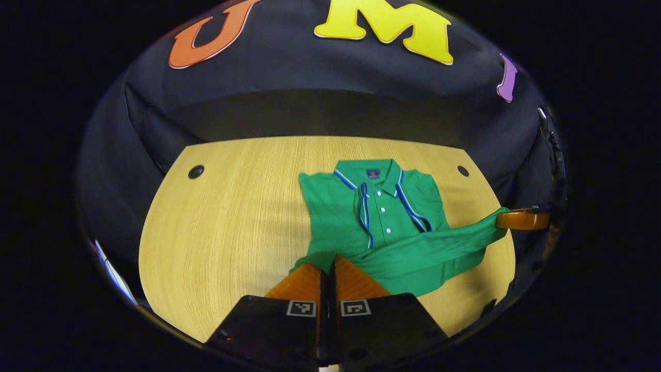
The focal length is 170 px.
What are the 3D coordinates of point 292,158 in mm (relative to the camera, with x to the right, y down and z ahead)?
(-93, -85, 399)

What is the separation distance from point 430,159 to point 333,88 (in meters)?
0.365

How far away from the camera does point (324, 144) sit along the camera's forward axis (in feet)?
1.440

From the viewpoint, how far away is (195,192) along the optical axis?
314 mm

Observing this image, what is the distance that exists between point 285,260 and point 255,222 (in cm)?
9.9

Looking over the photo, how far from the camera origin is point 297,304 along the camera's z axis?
6.3cm

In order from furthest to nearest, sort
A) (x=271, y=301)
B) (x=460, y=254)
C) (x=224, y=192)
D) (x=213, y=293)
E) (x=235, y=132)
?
(x=235, y=132) → (x=224, y=192) → (x=460, y=254) → (x=213, y=293) → (x=271, y=301)

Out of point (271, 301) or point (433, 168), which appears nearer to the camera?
point (271, 301)

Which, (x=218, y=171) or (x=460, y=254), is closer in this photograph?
(x=460, y=254)

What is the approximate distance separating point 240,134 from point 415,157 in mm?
524

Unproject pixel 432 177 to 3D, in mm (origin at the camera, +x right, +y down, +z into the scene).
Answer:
(279, -35, 384)

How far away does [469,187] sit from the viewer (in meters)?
0.385

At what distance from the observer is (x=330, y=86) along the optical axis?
30.3cm

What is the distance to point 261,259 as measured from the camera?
0.795 feet

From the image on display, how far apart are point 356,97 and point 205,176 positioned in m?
0.443

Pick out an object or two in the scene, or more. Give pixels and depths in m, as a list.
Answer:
- shirt [382,217]: 0.296 m

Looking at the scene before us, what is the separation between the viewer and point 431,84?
0.872 feet

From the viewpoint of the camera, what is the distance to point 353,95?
1.065 ft
